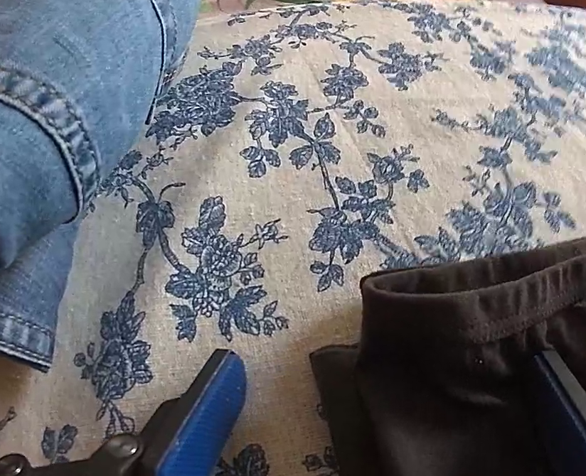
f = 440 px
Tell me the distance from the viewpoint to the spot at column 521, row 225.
About 15.4 centimetres from the camera.

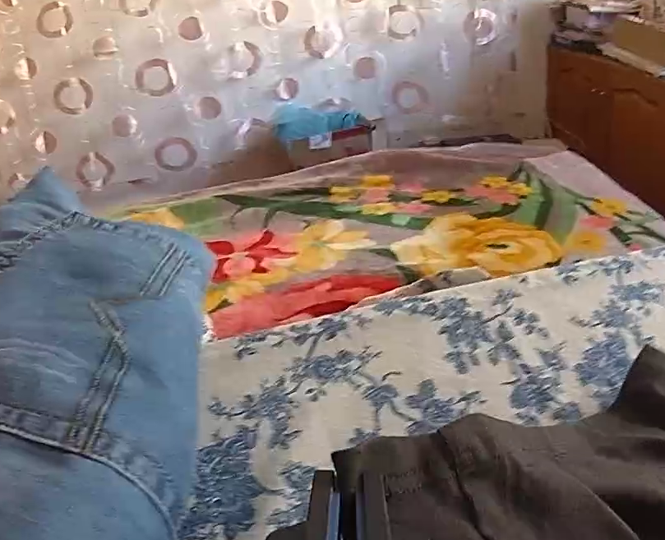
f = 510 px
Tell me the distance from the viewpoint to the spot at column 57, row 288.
About 20.4 centimetres from the camera.

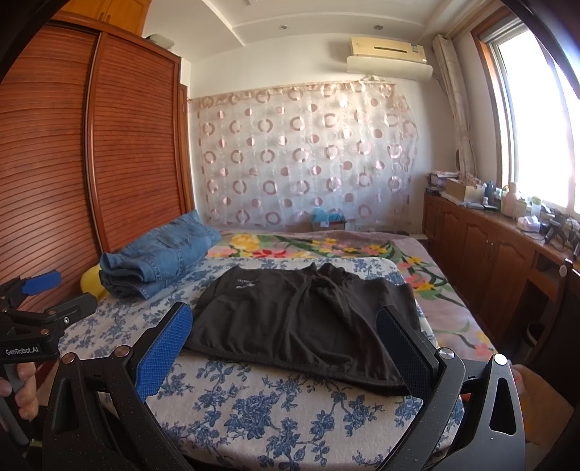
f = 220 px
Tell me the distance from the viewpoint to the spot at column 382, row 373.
About 21.3 centimetres from the camera.

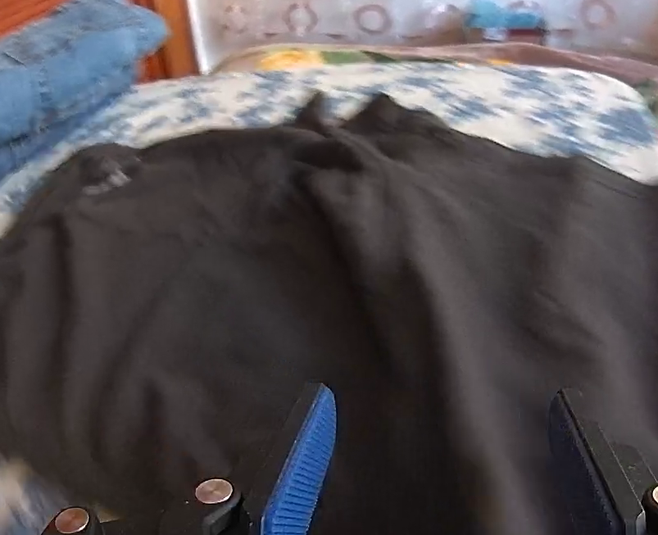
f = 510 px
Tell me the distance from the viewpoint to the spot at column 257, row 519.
About 7.4 centimetres from the camera.

